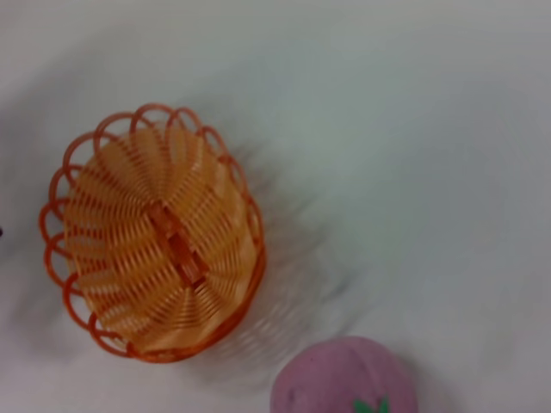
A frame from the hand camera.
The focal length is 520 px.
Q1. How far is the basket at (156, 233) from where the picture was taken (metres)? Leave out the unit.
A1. 0.328

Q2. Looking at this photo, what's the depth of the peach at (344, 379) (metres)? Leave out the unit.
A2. 0.214

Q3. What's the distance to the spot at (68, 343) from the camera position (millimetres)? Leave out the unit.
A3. 318

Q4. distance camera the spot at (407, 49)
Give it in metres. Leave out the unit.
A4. 0.350

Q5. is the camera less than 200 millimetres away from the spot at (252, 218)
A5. No

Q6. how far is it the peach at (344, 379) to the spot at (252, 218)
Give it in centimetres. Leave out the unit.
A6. 10.0

